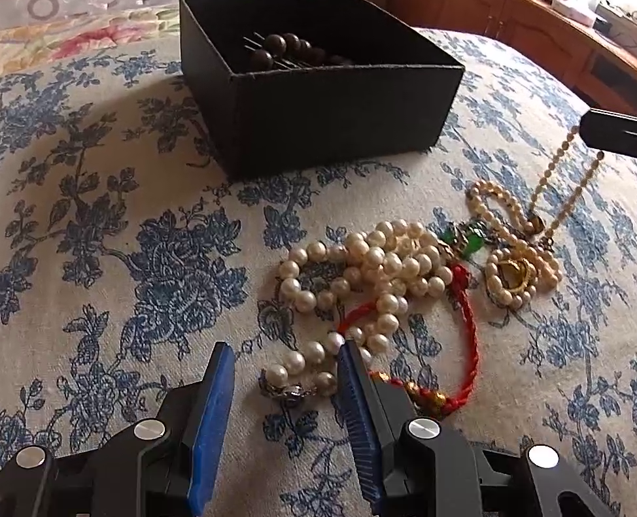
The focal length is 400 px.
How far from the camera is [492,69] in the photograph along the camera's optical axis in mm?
348

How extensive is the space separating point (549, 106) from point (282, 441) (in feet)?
1.22

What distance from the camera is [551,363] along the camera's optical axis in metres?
0.15

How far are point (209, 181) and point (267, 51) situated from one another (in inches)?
3.48

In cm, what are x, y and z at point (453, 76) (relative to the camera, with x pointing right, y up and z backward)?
(7.2, 9.5, -18.8)

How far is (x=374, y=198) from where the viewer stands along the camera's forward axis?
194 millimetres

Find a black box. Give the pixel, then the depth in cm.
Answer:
(339,123), 18.3 cm

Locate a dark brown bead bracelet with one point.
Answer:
[282, 46]

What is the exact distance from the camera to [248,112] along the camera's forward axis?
156mm

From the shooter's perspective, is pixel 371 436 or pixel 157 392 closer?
pixel 371 436

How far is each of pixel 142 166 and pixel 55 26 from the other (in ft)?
4.14

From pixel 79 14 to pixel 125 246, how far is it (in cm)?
201.9

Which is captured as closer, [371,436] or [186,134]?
[371,436]

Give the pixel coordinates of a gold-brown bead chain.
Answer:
(572,203)

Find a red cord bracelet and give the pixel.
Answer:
[467,333]

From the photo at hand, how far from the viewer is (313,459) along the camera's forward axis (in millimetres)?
116

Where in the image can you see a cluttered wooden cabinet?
(549, 25)

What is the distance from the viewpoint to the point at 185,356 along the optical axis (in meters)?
0.13

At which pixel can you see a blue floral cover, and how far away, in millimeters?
(59, 267), 141 millimeters

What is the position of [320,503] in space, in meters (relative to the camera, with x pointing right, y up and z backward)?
(0.002, -0.075, -0.107)

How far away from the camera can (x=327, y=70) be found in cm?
15.6

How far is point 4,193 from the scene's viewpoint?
0.16 metres

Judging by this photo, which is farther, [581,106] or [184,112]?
[581,106]
